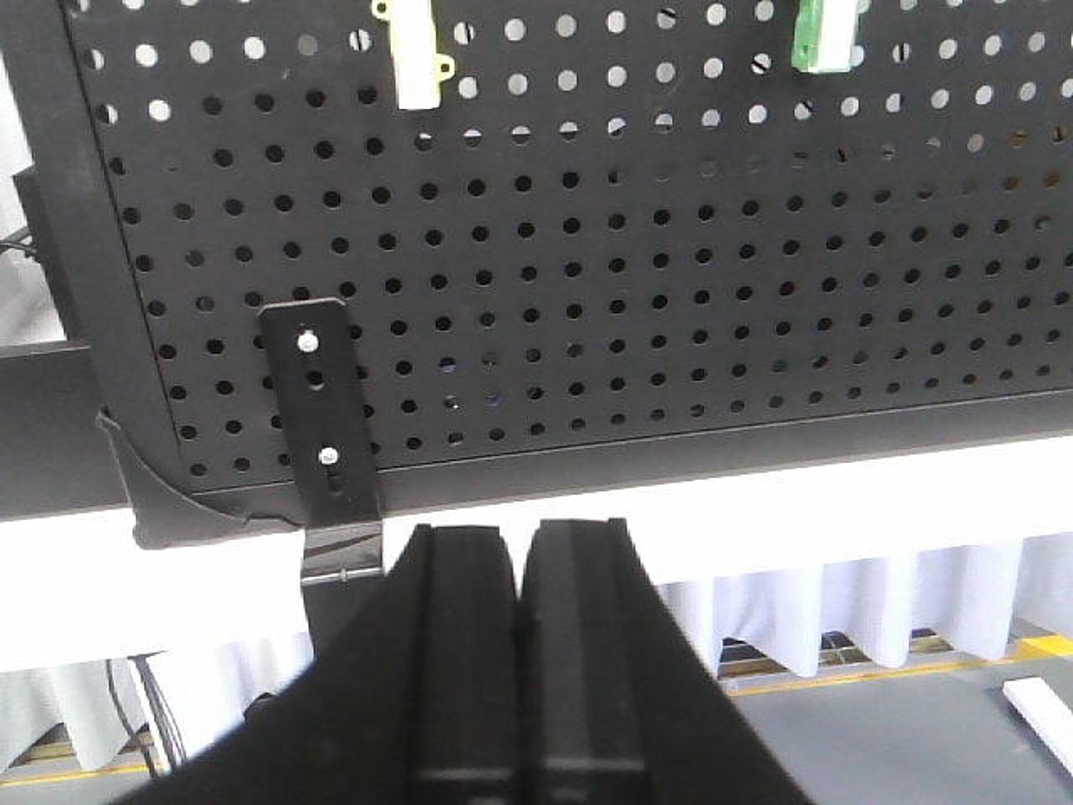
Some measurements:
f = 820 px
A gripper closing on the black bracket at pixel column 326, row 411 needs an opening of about 0.031 m.
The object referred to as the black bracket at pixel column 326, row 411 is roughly 0.101 m long.
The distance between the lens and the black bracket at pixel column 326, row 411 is 0.304 m.
